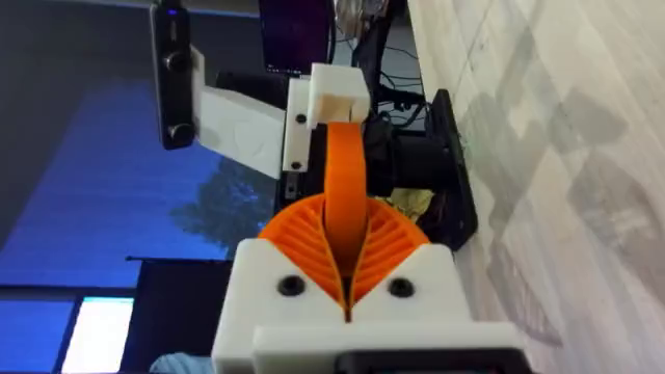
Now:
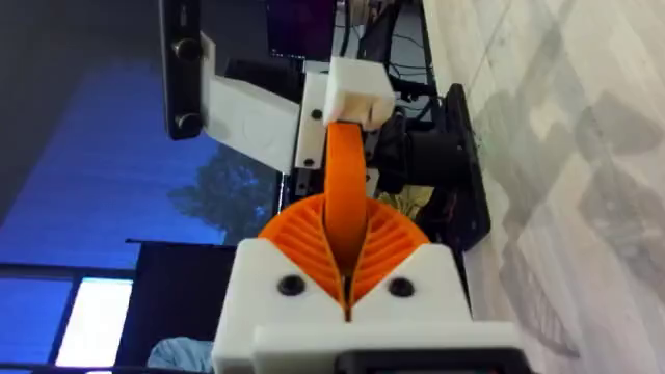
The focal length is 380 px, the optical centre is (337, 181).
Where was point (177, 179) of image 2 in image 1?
[177, 195]
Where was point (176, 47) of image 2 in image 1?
[167, 60]
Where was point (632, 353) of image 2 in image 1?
[608, 336]
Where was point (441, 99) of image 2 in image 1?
[428, 105]
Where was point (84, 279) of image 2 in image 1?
[85, 299]
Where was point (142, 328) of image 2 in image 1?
[144, 347]
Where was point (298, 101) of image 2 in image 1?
[284, 107]
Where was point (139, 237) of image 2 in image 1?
[140, 255]
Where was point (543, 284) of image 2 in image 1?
[527, 277]
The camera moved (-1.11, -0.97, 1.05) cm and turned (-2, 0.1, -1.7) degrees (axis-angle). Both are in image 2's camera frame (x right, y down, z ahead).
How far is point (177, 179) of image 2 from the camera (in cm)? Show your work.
In image 1: (177, 195)
Lens distortion: small
Without the rotation = (177, 195) rotated by (2, -0.1, 1.7) degrees = (176, 177)
Shift in y = 177 - 179 = -2 px, too small to triangulate
Depth ≈ 262.6 cm
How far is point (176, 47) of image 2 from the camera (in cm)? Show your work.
In image 1: (167, 60)
Lens distortion: small
Without the rotation = (167, 60) rotated by (2, -0.1, 1.7) degrees = (168, 40)
Shift in x = 168 - 176 = -8 px, too small to triangulate
Depth ≈ 29.1 cm
